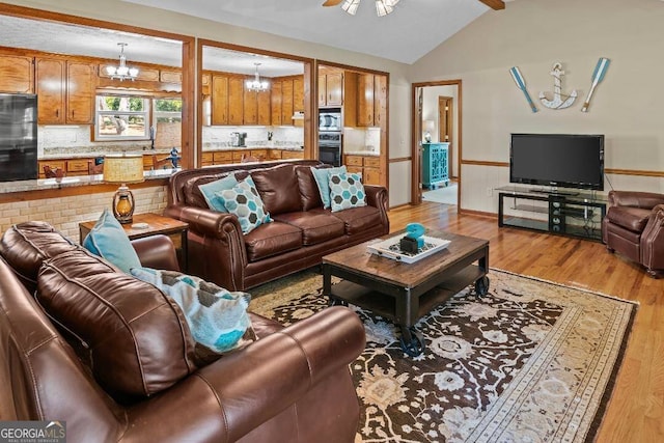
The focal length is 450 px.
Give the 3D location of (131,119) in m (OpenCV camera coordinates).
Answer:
(-3.47, -1.76, 7.83)

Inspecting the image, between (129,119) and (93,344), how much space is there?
24.6 ft

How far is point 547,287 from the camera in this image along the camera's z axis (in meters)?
3.89

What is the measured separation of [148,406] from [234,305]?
0.40 metres

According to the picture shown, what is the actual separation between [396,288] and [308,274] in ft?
5.33

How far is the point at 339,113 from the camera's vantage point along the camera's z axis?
7.91m

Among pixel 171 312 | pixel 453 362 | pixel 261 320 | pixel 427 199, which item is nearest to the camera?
pixel 171 312

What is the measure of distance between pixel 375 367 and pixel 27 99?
18.0 ft

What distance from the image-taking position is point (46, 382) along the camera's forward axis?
0.97m

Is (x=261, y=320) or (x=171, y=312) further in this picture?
(x=261, y=320)

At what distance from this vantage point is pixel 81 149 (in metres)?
7.40

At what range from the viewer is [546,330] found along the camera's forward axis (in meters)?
3.08

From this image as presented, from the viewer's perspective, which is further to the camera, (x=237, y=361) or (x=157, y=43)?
(x=157, y=43)

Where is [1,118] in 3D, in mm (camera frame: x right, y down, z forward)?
(-3819, -1187, 5238)

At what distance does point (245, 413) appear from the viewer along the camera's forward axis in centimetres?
124

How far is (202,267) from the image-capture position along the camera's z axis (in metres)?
3.74

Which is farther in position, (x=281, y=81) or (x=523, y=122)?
(x=281, y=81)

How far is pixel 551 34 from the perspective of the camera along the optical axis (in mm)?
6074

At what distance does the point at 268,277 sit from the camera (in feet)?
12.3

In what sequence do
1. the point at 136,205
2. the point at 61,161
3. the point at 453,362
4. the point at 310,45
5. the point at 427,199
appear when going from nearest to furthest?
the point at 453,362 < the point at 136,205 < the point at 310,45 < the point at 61,161 < the point at 427,199

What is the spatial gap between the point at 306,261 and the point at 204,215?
101 centimetres

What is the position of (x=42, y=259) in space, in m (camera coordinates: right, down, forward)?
(-1.01, 0.13, 1.58)

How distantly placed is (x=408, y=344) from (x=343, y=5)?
9.99ft
